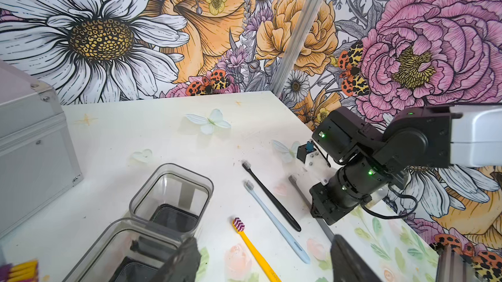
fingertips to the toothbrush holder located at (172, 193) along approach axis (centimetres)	16.2
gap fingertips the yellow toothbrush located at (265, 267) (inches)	10.4
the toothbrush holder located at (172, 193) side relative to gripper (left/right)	left
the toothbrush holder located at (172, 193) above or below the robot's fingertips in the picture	above
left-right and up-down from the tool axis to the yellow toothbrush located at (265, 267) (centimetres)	0.1 left / 23.0 down
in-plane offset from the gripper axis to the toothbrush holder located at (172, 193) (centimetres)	14.0 left / 11.0 down
